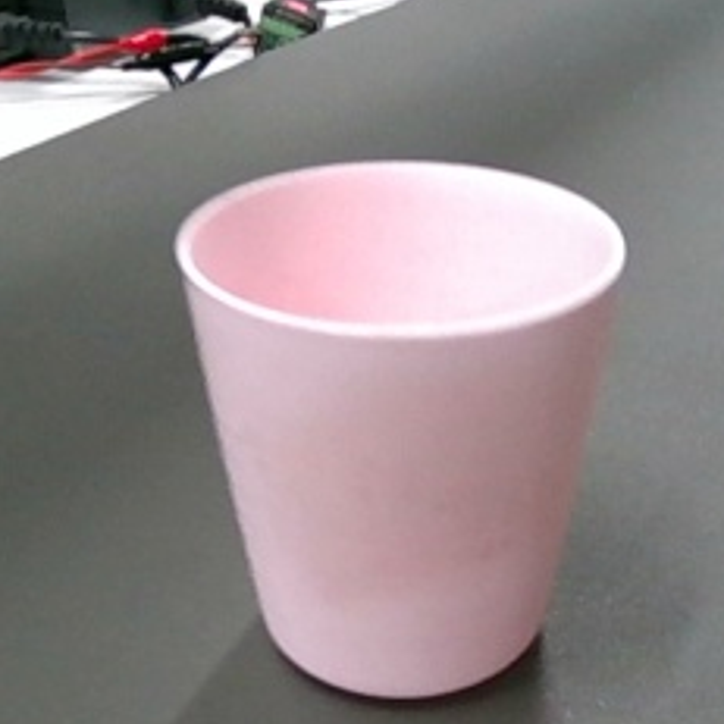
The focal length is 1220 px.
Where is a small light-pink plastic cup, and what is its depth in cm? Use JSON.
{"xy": [405, 493], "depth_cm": 19.5}
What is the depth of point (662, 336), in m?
0.362
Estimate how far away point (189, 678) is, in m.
0.230
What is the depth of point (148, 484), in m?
0.289
